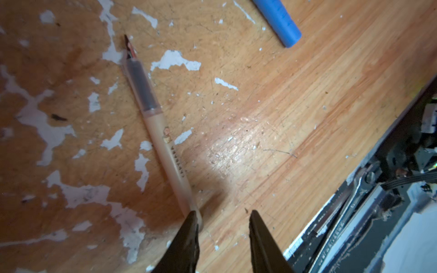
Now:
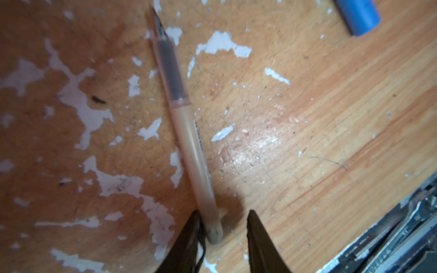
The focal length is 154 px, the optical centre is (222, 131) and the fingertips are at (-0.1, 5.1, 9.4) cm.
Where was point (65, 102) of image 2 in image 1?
[24, 122]
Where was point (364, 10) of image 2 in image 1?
[288, 28]
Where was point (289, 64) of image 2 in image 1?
[235, 74]
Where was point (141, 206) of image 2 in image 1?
[109, 213]
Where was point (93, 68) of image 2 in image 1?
[52, 89]
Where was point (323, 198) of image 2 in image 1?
[280, 184]
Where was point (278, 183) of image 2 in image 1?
[238, 176]
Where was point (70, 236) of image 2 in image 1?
[36, 252]
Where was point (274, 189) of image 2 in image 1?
[235, 182]
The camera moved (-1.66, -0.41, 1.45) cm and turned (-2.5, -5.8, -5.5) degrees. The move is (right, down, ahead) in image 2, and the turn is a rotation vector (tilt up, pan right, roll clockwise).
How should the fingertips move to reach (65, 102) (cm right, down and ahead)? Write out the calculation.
Match in image 1: (24, 122)
Lens distortion: small
Without the rotation = (24, 122) rotated by (2.5, 5.8, 5.5) degrees = (62, 100)
Parallax in x = 62 - 65 = -3 px, too small to triangulate
Estimated depth: about 7.4 cm
Right of the camera = (x - centre x) * depth / focal length = (65 - 222) * 7.4 / 154 = -7.5 cm
Down from the camera = (y - centre y) * depth / focal length = (102 - 131) * 7.4 / 154 = -1.4 cm
From the fingertips = (right, down, depth) - fingertips = (-7.5, -1.4, 7.4) - (-0.1, 5.1, 9.4) = (-7.4, -6.5, -2.0) cm
Would closing now pinch that exact spot? no
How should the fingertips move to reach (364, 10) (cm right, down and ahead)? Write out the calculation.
Match in image 1: (288, 28)
Lens distortion: small
Without the rotation = (288, 28) rotated by (2.5, 5.8, 5.5) degrees = (321, 20)
Parallax in x = 321 - 364 = -43 px
Pixels from centre = 321 - 222 = 99 px
Depth = (focal length * move right - pixels from centre * move ahead) / parallax = (154 * (-1.66) - 99 * 1.45) / (-43) = (-255.64 - 143.55) / (-43) = -399.19 / (-43) = 9.3 cm
Right of the camera: about 8.7 cm
Down from the camera: about -6.9 cm
From the fingertips = (right, down, depth) - fingertips = (8.7, -6.9, 9.3) - (-0.1, 5.1, 9.4) = (8.8, -12.0, -0.1) cm
Would closing now pinch that exact spot? no
